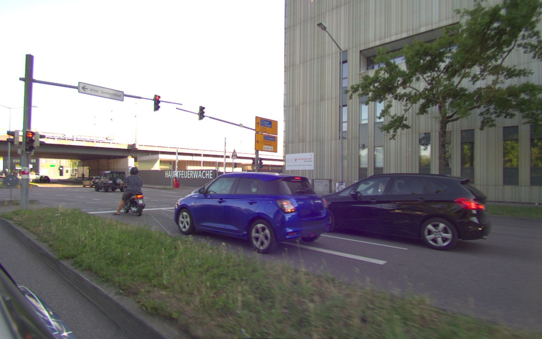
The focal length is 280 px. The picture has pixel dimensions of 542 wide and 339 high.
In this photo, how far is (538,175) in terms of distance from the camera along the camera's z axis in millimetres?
16875

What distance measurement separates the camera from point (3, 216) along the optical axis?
8965 millimetres

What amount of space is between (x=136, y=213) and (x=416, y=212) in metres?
8.58

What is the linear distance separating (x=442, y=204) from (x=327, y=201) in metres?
2.36

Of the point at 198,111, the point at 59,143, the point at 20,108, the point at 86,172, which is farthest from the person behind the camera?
the point at 86,172

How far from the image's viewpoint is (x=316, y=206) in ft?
17.3

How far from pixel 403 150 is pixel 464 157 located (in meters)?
3.92

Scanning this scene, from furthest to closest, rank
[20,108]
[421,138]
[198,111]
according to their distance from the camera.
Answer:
[20,108], [421,138], [198,111]

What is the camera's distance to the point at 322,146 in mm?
26601

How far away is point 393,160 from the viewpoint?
2232 cm

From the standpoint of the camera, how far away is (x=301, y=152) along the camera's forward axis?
28.2 meters

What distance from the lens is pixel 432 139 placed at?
20.5 metres

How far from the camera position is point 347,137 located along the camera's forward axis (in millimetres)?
24931

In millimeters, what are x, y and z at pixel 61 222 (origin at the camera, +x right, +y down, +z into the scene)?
(-5101, 1292, 6984)

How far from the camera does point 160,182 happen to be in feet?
152

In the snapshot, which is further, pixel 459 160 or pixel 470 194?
pixel 459 160

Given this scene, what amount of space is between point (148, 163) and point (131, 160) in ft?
24.6

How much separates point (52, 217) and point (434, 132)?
22483 millimetres

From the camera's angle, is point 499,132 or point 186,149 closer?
point 499,132

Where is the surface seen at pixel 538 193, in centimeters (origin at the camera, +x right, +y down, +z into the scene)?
(1617, 143, 1676)

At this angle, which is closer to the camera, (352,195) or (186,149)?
(352,195)

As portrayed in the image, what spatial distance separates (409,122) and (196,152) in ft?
158

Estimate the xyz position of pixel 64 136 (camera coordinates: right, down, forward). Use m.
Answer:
(-32.87, -5.00, 45.78)
